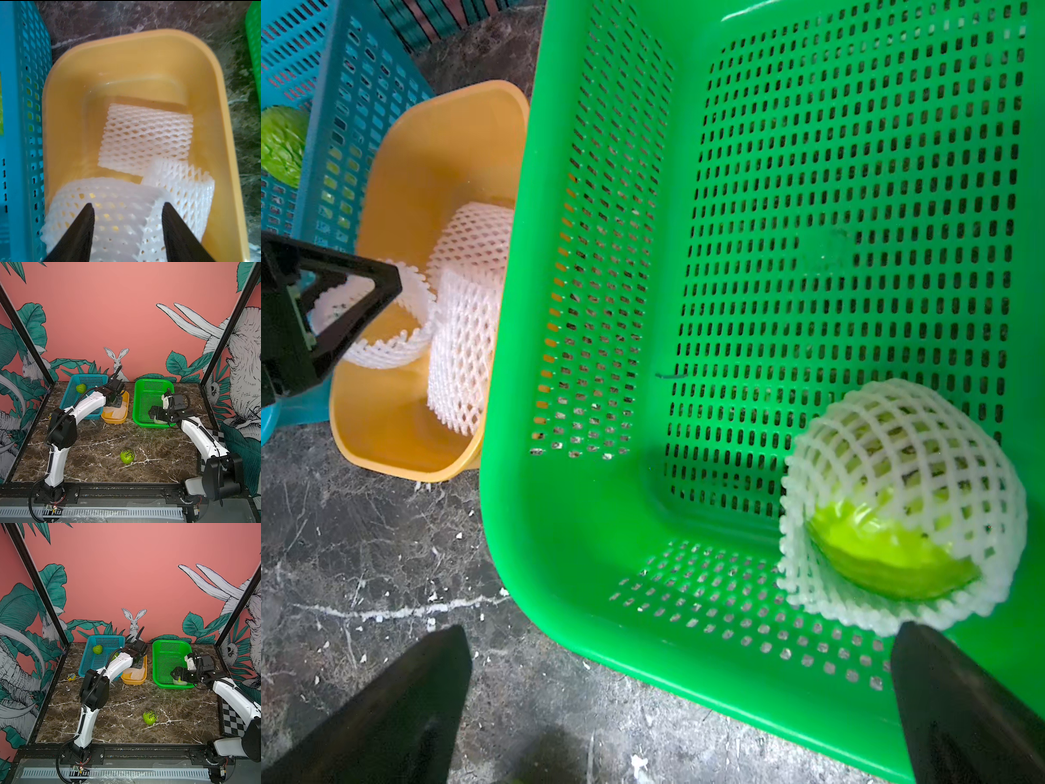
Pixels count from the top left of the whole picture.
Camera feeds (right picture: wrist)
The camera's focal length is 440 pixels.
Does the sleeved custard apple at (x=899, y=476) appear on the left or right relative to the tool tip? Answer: right
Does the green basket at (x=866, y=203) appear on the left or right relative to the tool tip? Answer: right
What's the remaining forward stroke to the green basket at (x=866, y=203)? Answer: 0.193 meters
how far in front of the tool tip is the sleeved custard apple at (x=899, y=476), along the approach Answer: 0.055 meters
